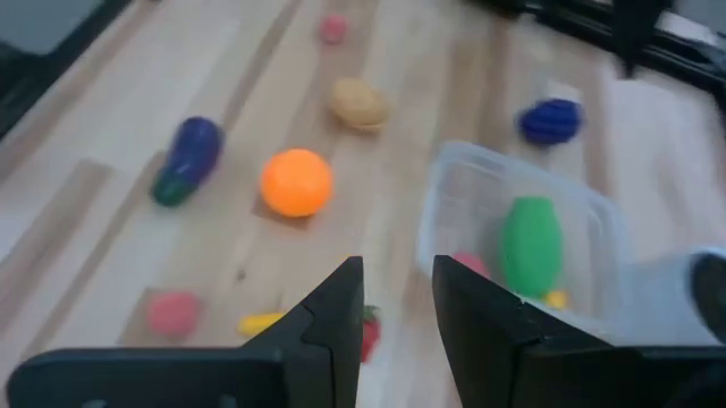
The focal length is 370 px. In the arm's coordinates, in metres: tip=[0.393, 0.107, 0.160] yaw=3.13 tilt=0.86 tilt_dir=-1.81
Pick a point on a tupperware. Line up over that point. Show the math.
Tupperware: pixel (454, 158)
Spot straight below the gripper: (317, 340)
Gap right in the image ≈ 0.099 m
Gap up in the image ≈ 0.143 m
Image right, in the arm's axes = (cos(yaw), sin(yaw)) = (cos(3.13), sin(3.13)) = (-1.000, 0.012)
Image up, in the arm's axes = (-sin(yaw), cos(yaw)) = (-0.012, -1.000)
Move = gap right × image right + gap up × image up = 0.099 × (-1.000, 0.012) + 0.143 × (-0.012, -1.000) = (-0.101, -0.142) m
New position = tip + move = (0.393, 0.107) + (-0.101, -0.142) = (0.292, -0.035) m
Distance to move = √((-0.101)² + (-0.142)²) = 0.174 m
Already lined up (within 0.02 m)? 0.174 ≥ 0.02, so no
